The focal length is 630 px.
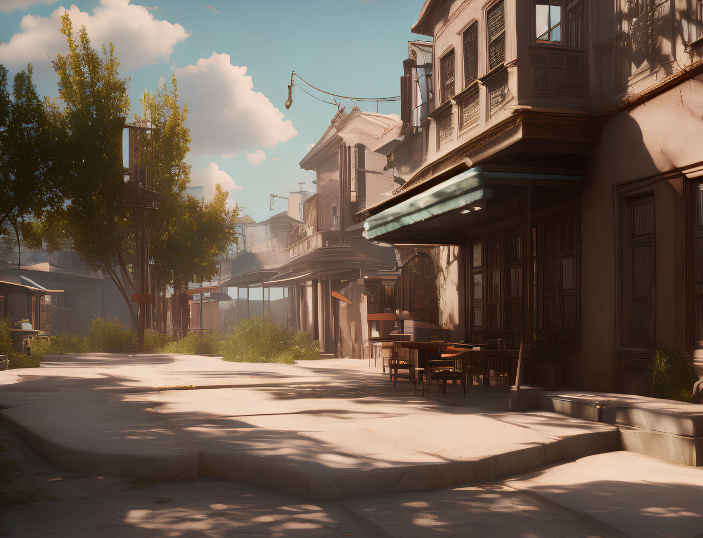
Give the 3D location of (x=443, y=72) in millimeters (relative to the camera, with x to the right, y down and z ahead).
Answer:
(2047, -4360, 13837)

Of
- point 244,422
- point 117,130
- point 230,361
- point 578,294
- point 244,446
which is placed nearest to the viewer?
point 244,446

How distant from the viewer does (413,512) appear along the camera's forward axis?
4.30m

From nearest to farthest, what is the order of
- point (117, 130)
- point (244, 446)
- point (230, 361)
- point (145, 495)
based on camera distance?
point (145, 495) < point (244, 446) < point (230, 361) < point (117, 130)

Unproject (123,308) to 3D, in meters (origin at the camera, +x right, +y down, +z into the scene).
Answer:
(-14.51, 2.50, 40.02)

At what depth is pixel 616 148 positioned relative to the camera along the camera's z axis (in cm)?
839

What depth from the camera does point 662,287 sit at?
747 cm

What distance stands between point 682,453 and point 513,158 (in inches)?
192

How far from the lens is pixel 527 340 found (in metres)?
8.89

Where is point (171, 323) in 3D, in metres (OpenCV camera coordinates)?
(-8.87, 2.69, 30.98)

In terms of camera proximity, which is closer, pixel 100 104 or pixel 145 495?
pixel 145 495

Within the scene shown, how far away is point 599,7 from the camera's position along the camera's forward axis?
29.4ft

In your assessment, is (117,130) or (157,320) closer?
(117,130)

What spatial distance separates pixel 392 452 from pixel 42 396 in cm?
605

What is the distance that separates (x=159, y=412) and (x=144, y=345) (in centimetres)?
1590

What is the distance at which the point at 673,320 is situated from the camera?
24.0ft

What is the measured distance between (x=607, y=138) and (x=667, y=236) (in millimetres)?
1836

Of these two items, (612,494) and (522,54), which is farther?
(522,54)

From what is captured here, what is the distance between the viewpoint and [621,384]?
27.1 feet

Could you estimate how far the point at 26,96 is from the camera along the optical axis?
15.9 meters

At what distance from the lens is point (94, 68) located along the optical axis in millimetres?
21667

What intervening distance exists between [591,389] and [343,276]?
53.4 ft

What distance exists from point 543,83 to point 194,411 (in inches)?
266
